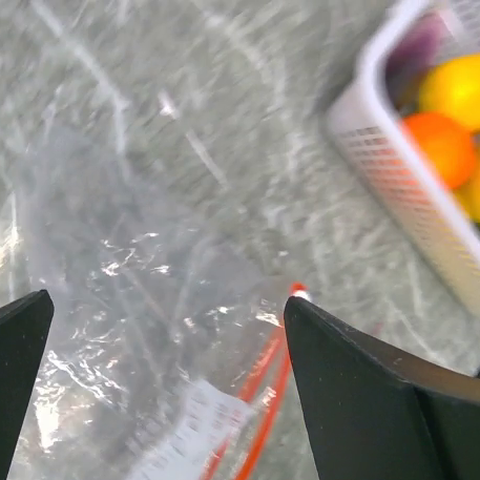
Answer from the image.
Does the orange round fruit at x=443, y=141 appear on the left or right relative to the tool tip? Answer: It's right for the orange round fruit at x=443, y=141.
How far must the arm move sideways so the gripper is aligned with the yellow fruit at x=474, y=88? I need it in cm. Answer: Roughly 24.4 cm right.
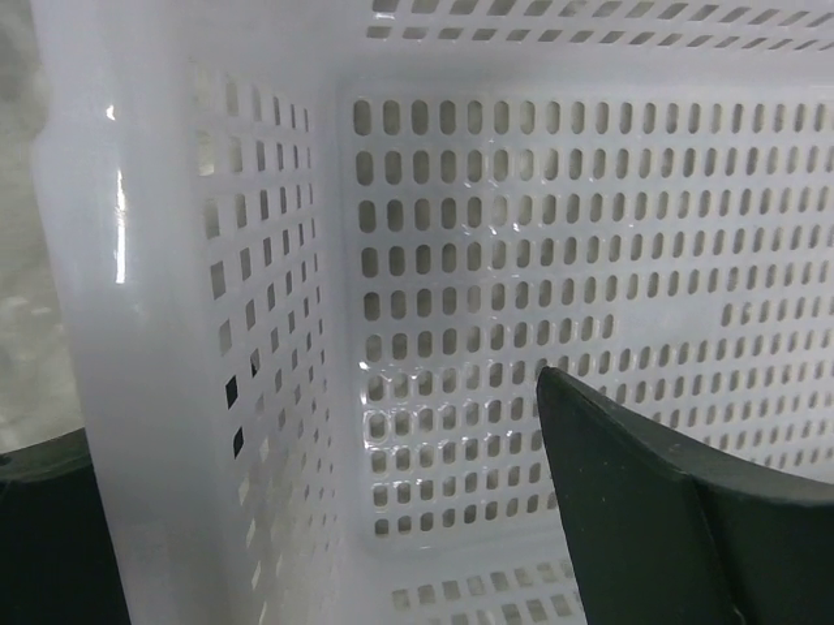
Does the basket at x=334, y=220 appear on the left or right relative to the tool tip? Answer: It's left for the basket at x=334, y=220.
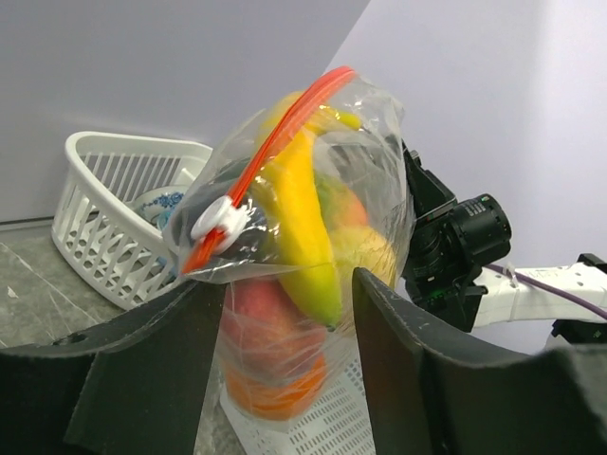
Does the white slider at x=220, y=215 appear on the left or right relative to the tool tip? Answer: It's left for the white slider at x=220, y=215.
